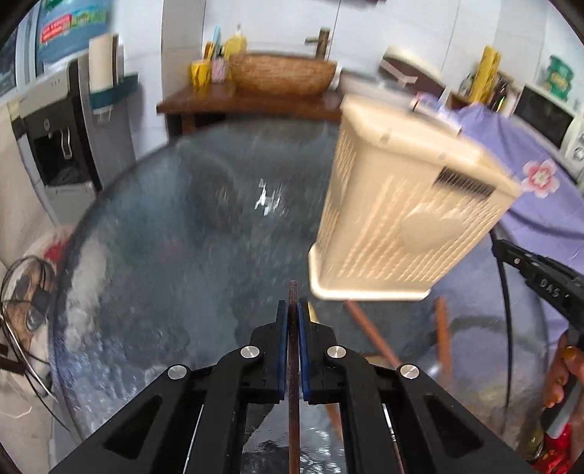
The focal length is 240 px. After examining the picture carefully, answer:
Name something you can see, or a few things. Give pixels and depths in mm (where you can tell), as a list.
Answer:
- cream perforated utensil holder [406,218]: 135 mm
- round textured-glass table [172,256]
- brown wooden chopstick [293,295]

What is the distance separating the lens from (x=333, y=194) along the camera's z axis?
0.556ft

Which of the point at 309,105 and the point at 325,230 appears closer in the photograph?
the point at 325,230

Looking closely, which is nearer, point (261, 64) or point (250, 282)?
point (250, 282)

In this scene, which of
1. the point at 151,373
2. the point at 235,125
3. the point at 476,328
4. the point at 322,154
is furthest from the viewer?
the point at 235,125

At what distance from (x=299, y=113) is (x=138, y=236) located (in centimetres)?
59.8

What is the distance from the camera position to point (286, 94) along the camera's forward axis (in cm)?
66.2

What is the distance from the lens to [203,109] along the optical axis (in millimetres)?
625

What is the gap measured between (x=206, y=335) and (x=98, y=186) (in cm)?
74.0

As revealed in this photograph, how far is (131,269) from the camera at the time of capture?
0.20 m

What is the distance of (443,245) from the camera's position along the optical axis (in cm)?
15.6

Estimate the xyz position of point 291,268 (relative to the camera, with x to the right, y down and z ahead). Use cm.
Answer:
(0.0, 3.1, 23.3)

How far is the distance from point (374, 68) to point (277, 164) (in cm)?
97.2

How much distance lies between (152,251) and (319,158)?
311 mm

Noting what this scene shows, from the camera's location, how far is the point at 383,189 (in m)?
0.12

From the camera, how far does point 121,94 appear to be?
45.5cm

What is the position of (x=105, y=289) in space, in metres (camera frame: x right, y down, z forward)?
(-0.190, 0.051, 0.179)

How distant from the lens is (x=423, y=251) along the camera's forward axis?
162 mm
